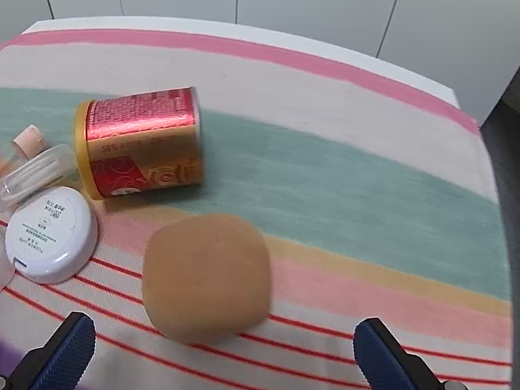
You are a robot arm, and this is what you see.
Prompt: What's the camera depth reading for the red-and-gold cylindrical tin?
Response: 144 mm

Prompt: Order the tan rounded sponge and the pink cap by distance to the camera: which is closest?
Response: The tan rounded sponge

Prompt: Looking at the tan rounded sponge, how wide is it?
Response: 61 mm

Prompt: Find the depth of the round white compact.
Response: 154 mm

